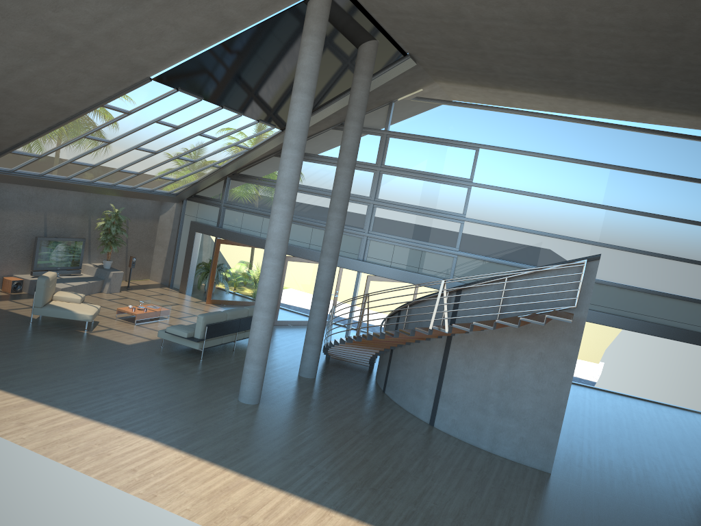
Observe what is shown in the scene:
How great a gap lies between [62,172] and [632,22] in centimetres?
1230

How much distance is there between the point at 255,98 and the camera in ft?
43.3

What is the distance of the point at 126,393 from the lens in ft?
32.3

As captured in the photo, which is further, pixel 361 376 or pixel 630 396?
pixel 630 396

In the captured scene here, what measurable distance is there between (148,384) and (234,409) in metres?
1.65

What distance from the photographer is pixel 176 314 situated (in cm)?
1607

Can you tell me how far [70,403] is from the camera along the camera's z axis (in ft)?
29.7

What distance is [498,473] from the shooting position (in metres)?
9.45

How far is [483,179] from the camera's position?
1523cm

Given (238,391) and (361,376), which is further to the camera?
(361,376)

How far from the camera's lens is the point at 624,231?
14.5 metres

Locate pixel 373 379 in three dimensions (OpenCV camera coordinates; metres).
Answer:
(0.51, 2.56, 13.42)

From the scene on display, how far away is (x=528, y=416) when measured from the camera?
997 cm

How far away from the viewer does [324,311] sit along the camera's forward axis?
12471 mm

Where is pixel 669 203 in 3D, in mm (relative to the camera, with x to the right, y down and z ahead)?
(7530, -1396, 14314)

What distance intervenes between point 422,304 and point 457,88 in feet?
22.2

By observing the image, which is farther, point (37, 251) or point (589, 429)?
point (37, 251)

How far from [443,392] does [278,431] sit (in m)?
3.16

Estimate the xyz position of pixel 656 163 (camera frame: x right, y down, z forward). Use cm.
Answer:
(722, -235, 1435)

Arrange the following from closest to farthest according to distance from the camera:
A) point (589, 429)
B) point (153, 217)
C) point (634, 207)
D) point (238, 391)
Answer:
point (238, 391) → point (589, 429) → point (634, 207) → point (153, 217)

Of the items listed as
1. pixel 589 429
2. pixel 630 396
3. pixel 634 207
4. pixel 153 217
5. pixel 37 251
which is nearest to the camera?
pixel 589 429

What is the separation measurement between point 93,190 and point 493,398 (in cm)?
1152

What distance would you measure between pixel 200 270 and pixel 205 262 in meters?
0.53
